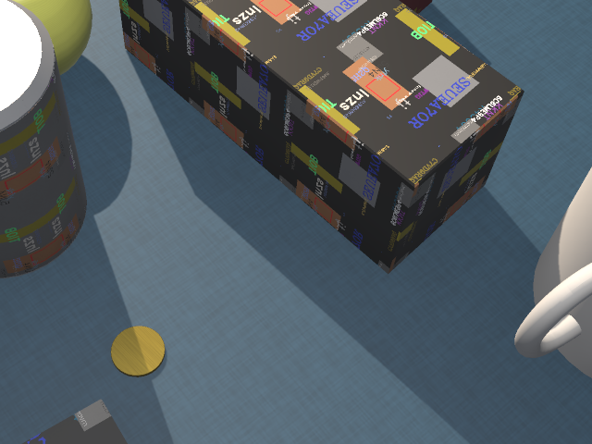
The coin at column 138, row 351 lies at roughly 41.3 cm from the camera.
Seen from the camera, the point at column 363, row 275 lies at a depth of 44.2 cm.
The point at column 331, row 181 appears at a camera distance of 42.8 cm.
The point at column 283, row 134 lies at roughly 43.3 cm from the camera.
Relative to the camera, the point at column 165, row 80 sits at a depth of 49.0 cm.
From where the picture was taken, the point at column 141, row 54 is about 49.2 cm away.
